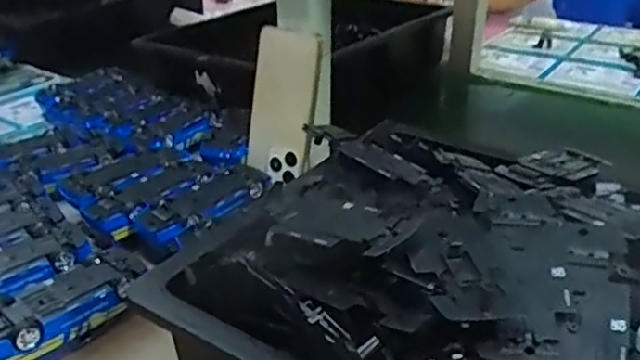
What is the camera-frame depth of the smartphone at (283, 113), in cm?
63.6
